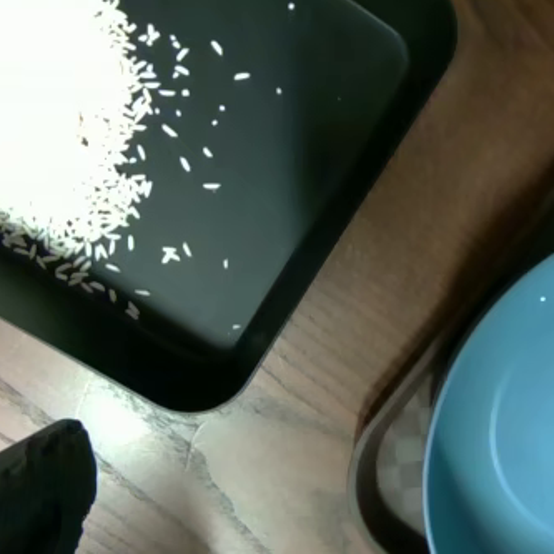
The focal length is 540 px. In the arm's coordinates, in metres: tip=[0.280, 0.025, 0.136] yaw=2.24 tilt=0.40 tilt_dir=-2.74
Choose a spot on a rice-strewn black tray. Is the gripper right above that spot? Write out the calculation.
Rice-strewn black tray: at (353, 47)
Spot straight below the gripper: (306, 309)
Offset right in the image ≈ 0.019 m
Offset up in the image ≈ 0.113 m
Image right, in the arm's axes = (cos(yaw), sin(yaw)) = (cos(2.24), sin(2.24)) = (-0.620, 0.784)
Image up, in the arm's axes = (-sin(yaw), cos(yaw)) = (-0.784, -0.620)
Move = offset right × image right + offset up × image up = 0.019 × (-0.620, 0.784) + 0.113 × (-0.784, -0.620) = (-0.100, -0.055) m
Goal = tip + move = (0.280, 0.025) + (-0.100, -0.055) = (0.180, -0.030) m
Length of the move = √((-0.100)² + (-0.055)²) = 0.114 m
Lined up (within 0.02 m)? 0.114 ≥ 0.02, so no
